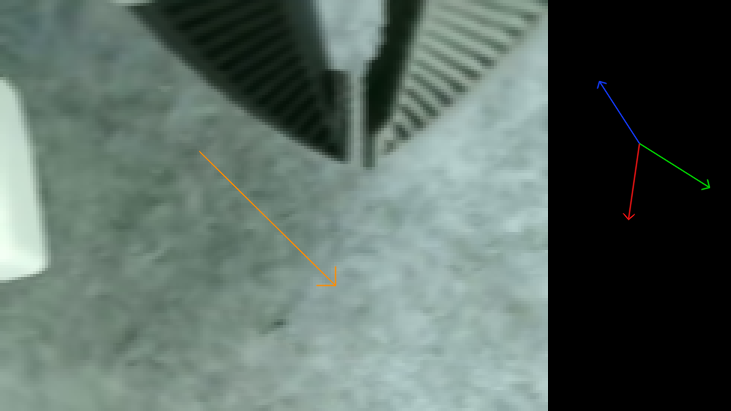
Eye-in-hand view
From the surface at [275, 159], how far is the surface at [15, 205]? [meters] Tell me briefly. I'd say 0.062 metres.
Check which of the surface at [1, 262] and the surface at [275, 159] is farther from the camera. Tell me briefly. The more distant is the surface at [275, 159].
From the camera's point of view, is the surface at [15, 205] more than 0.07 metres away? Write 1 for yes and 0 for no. 1
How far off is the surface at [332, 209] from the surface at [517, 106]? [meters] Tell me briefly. roughly 0.055 metres
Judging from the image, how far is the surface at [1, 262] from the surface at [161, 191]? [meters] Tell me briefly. Around 0.040 metres, point to point.
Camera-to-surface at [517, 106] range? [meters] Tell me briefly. Roughly 0.152 metres from the viewpoint.
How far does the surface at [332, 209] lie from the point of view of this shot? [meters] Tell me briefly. It's about 0.151 metres away.
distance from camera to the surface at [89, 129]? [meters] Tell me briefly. Somewhere near 0.152 metres.
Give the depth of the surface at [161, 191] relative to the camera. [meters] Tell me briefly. 0.151 metres or so.
